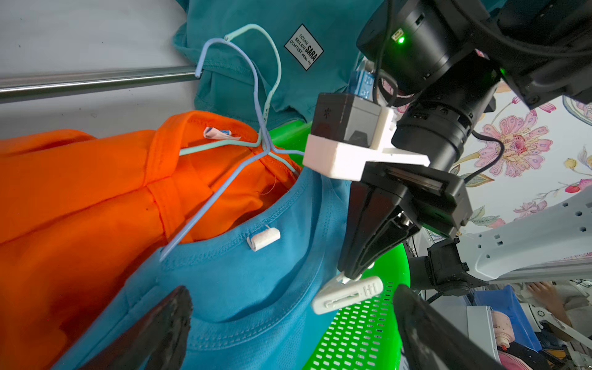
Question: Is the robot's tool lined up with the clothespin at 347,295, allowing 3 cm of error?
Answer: No.

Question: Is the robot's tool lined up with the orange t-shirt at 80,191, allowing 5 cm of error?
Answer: No.

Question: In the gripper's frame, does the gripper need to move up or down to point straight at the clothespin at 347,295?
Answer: down

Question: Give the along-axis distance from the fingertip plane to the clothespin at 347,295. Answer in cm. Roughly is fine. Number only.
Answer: 5

